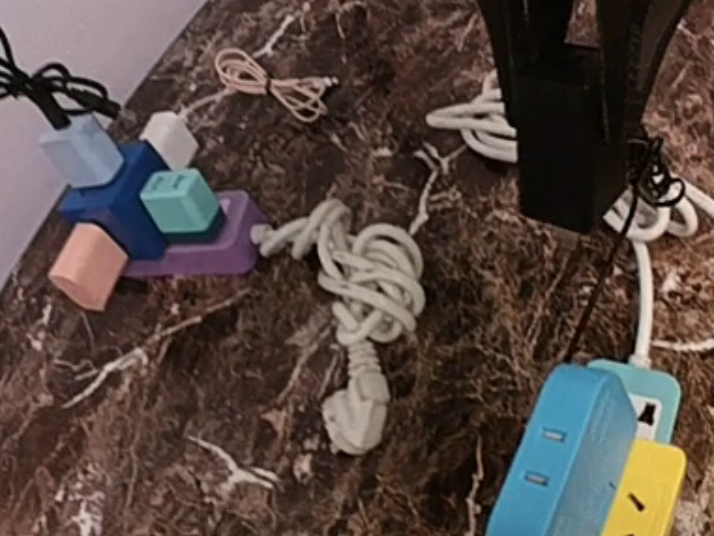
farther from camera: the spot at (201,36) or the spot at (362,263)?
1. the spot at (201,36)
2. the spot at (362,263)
1.
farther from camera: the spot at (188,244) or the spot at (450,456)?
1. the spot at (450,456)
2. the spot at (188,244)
2.
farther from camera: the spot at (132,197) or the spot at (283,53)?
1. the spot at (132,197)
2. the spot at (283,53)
2.
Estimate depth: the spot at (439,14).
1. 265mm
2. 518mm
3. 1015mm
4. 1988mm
2.
